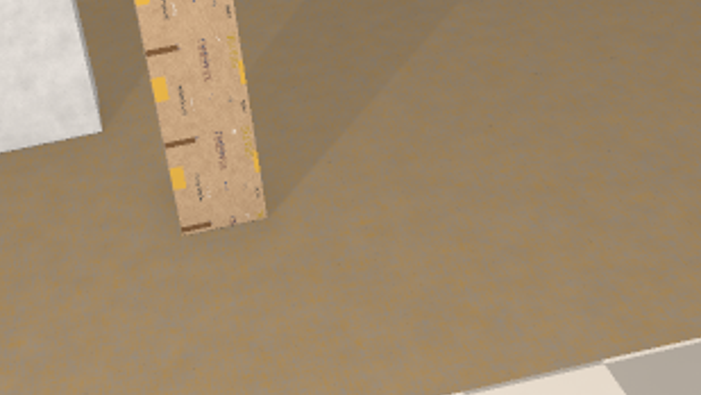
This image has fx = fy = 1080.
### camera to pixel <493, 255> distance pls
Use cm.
That's 193 cm.

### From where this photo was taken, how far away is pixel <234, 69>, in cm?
It's roughly 189 cm from the lens.

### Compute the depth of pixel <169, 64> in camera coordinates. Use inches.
Approximately 73 in.

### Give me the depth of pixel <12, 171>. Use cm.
Its depth is about 230 cm.

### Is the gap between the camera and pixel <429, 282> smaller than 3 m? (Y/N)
Y.

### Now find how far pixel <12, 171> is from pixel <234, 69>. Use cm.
My estimate is 70 cm.

